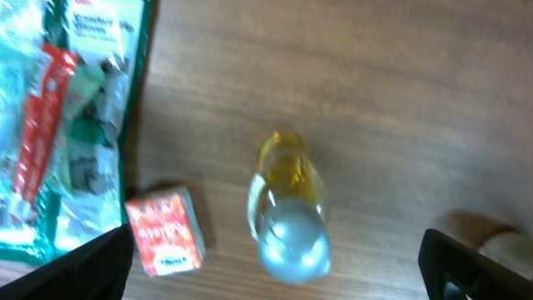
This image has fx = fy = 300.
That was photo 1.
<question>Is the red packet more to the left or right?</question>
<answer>left</answer>
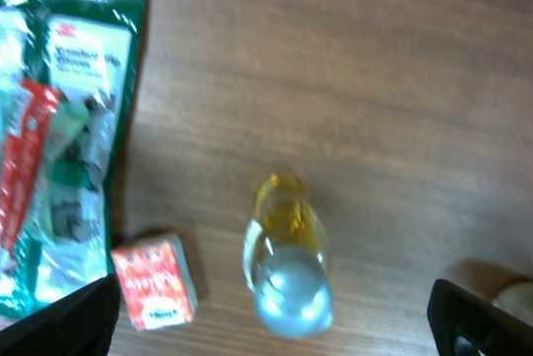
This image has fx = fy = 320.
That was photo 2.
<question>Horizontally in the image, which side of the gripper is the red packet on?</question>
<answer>left</answer>
